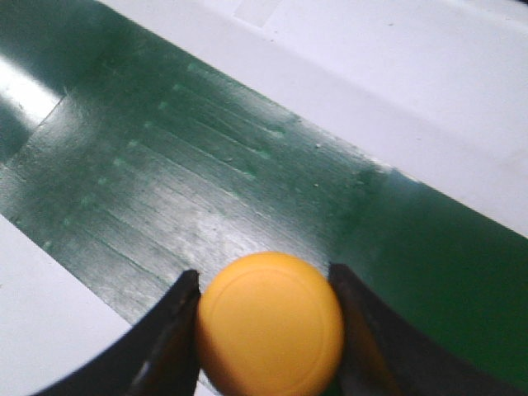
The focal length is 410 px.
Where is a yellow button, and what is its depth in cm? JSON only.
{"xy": [270, 319], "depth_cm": 9.8}
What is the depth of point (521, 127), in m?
0.292
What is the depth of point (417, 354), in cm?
7.1
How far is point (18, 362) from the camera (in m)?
0.288
